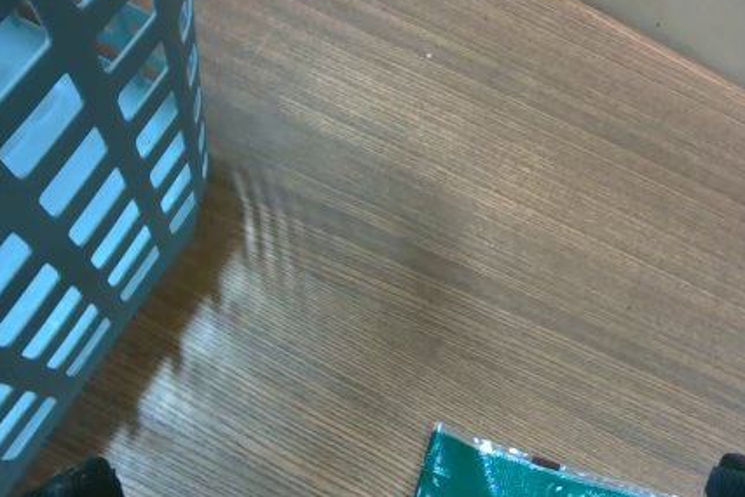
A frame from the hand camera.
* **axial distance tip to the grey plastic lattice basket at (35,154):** 7.4 centimetres
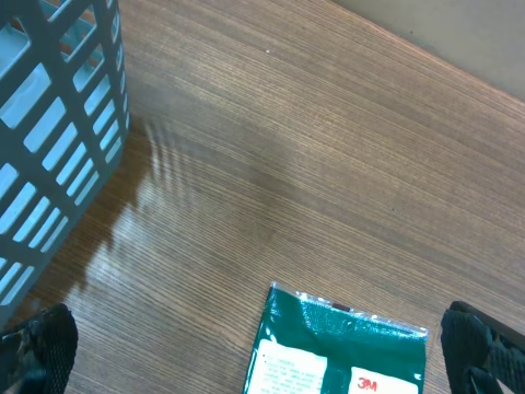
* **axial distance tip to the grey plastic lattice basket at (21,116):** 7.5 centimetres
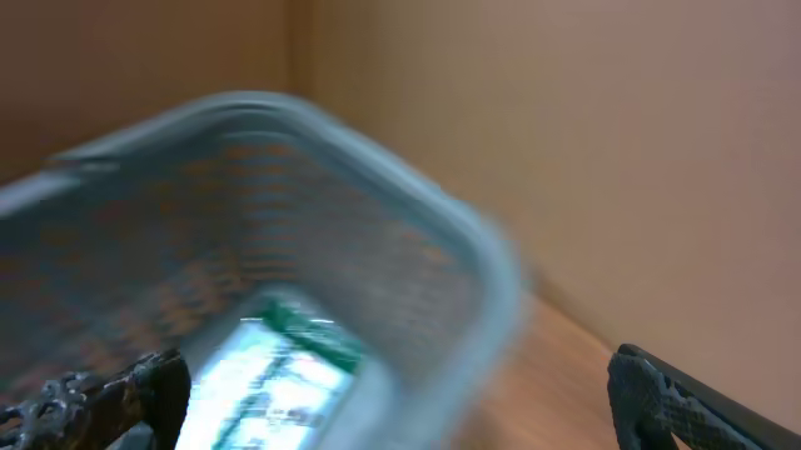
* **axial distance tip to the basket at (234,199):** 31.2 centimetres
